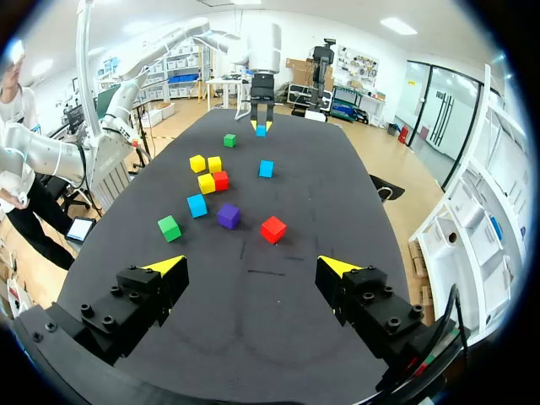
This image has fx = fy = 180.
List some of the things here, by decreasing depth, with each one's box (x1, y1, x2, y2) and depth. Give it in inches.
cardboard box: [286, 58, 334, 92], 120.3 in
red fire extinguisher: [398, 126, 409, 143], 119.7 in
white table: [206, 78, 244, 111], 82.3 in
green cube: [224, 134, 236, 148], 21.0 in
yellow cube: [190, 155, 206, 173], 16.7 in
yellow cube: [208, 156, 222, 173], 16.6 in
red cube: [213, 171, 229, 191], 14.8 in
yellow cube: [198, 174, 215, 194], 14.4 in
purple cube: [218, 203, 240, 230], 12.0 in
red cube: [261, 216, 287, 244], 11.5 in
green cube: [158, 215, 181, 242], 10.7 in

